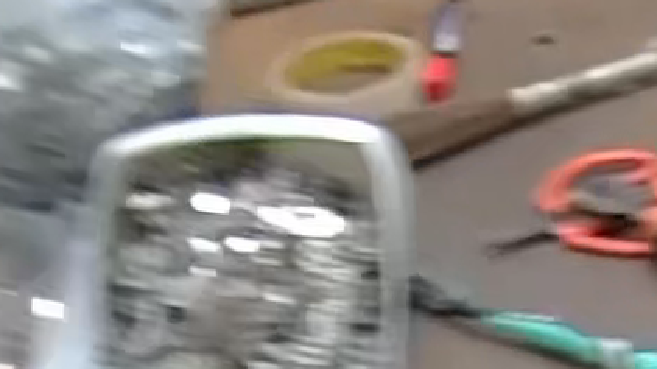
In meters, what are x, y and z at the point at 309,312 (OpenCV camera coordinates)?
(-0.008, 0.054, 0.519)

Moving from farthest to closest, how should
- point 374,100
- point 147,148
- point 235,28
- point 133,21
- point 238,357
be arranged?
point 235,28 → point 374,100 → point 133,21 → point 147,148 → point 238,357

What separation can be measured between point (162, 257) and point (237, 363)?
0.217 ft

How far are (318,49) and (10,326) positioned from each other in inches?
12.11

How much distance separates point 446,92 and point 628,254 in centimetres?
19.3

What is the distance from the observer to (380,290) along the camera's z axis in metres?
0.53

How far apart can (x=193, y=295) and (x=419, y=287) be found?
0.350 ft

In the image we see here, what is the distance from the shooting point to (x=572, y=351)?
1.693 feet

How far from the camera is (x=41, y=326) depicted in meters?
0.57

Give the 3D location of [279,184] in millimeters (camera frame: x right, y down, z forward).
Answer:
(-22, 0, 564)

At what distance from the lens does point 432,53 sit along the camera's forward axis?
2.572 ft

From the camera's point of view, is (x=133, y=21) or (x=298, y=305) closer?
(x=298, y=305)

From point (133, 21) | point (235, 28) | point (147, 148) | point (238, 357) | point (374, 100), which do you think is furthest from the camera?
point (235, 28)

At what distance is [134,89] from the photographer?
2.002ft

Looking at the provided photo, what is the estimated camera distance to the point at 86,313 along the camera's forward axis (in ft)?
1.83

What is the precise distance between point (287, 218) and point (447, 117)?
6.95 inches

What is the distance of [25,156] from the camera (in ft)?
1.97

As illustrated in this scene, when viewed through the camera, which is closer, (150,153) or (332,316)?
(332,316)

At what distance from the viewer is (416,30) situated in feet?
2.64

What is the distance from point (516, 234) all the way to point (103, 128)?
0.688 ft

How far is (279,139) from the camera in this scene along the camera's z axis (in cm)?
55.3

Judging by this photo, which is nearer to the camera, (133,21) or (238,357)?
(238,357)

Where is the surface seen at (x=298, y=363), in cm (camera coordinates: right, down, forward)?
(-1.2, 7.3, 50.3)
